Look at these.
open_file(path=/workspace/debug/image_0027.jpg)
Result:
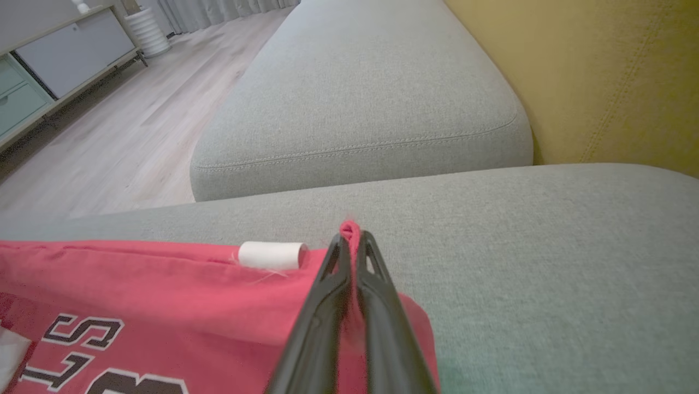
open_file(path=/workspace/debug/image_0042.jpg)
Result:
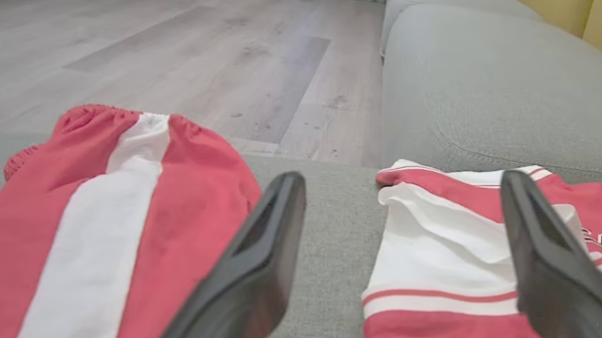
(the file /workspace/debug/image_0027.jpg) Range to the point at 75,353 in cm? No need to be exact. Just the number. 18
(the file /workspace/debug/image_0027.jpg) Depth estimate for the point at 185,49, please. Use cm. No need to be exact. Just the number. 242
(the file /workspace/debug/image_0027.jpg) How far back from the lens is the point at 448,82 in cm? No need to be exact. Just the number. 41
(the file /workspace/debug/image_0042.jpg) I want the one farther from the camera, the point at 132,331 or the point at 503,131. point at 503,131
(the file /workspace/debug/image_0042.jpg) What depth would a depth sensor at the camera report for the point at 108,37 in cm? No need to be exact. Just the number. 197
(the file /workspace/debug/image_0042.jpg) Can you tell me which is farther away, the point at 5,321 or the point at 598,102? point at 598,102
